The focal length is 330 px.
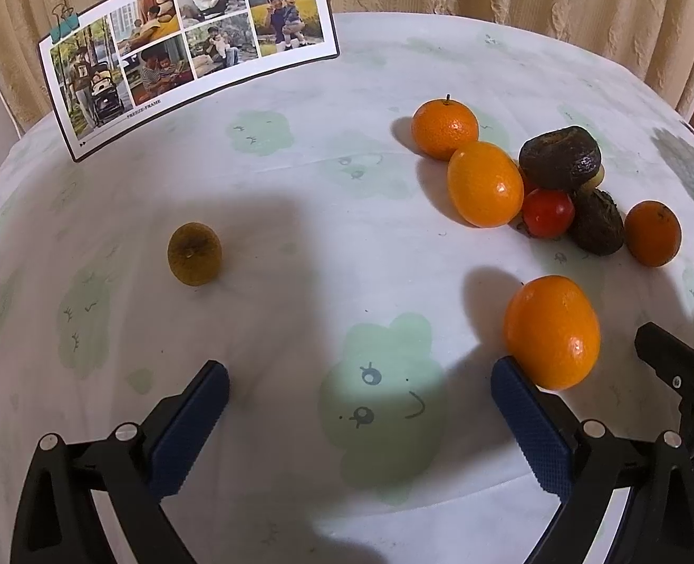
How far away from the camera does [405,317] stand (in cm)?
12.6

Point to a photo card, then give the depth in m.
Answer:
[190, 40], 0.213 m

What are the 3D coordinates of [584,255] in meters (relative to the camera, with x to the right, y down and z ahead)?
(0.126, -0.013, 0.138)

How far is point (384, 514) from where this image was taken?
0.288ft

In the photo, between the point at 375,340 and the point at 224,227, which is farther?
the point at 224,227

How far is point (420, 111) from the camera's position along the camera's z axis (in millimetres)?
166

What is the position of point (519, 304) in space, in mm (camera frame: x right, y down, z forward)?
(59, 8, 100)

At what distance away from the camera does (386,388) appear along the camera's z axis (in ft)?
0.366

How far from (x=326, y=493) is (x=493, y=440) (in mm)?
61

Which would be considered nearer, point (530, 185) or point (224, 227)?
point (530, 185)

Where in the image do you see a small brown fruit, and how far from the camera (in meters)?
[194, 252], 0.126 meters

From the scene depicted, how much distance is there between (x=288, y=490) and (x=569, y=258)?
0.164m

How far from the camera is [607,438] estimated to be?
0.054 m

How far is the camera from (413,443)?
10.0 cm

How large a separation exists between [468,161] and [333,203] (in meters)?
0.070

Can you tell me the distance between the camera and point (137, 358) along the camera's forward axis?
4.74 inches

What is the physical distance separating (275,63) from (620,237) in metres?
0.321

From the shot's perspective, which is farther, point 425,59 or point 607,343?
point 425,59

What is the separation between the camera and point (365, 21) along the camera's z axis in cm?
31.0
